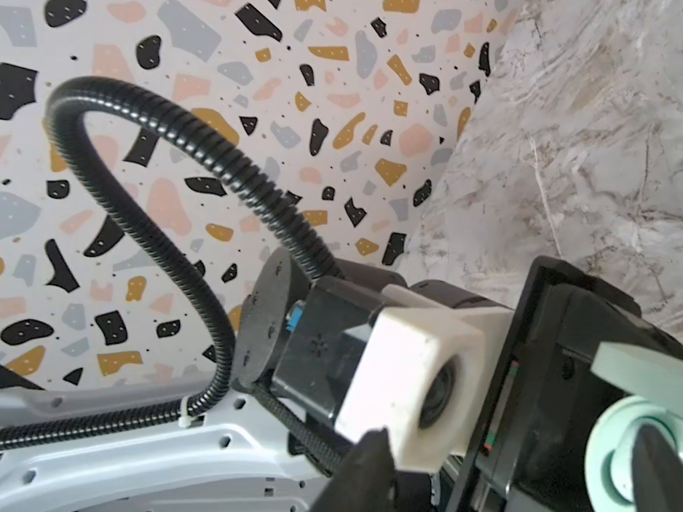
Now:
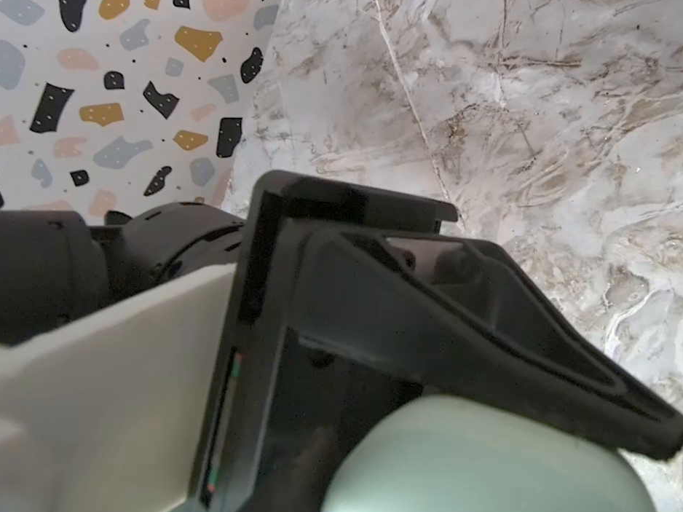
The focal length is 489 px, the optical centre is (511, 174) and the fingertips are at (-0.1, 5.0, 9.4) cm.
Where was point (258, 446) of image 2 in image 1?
[529, 416]
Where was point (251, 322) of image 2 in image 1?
[524, 343]
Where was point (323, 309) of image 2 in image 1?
[582, 334]
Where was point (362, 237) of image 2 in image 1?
[603, 300]
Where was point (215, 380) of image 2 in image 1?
[490, 385]
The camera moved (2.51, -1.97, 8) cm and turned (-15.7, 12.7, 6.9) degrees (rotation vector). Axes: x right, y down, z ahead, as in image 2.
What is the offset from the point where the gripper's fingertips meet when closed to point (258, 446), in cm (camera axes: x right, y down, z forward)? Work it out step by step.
Match in image 1: (529, 416)
Lens distortion: small
Corrected for the turn = (529, 416) rotated by (15.7, -12.7, -6.9) degrees = (442, 270)
Disparity in x = 442 - 258 = 184 px
Pixels from centre = 442 - 511 = -69 px
Depth = (focal length * move right - pixels from centre * move ahead) / disparity = (489 * 2.51 - (-69) * 8) / 184 = (1227.39 - (-552)) / 184 = 1779.39 / 184 = 9.7 cm
Right of the camera ≈ -5.0 cm
Down from the camera ≈ 5.1 cm
From the fingertips = (right, down, depth) - fingertips = (-5.0, 5.1, 9.7) - (-0.1, 5.0, 9.4) = (-4.9, 0.1, 0.3) cm
Between the fingers? maybe
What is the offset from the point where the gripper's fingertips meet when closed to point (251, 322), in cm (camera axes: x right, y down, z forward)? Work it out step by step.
Match in image 1: (524, 343)
Lens distortion: small
Corrected for the turn = (524, 343) rotated by (15.7, -12.7, -6.9) degrees = (428, 208)
Disparity in x = 428 - 251 = 177 px
Pixels from centre = 428 - 511 = -83 px
Depth = (focal length * move right - pixels from centre * move ahead) / disparity = (489 * 2.51 - (-83) * 8) / 177 = (1227.39 - (-664)) / 177 = 1891.39 / 177 = 10.7 cm
Right of the camera ≈ -5.7 cm
Down from the camera ≈ 3.0 cm
From the fingertips = (right, down, depth) - fingertips = (-5.7, 3.0, 10.7) - (-0.1, 5.0, 9.4) = (-5.6, -2.0, 1.3) cm
Between the fingers? no
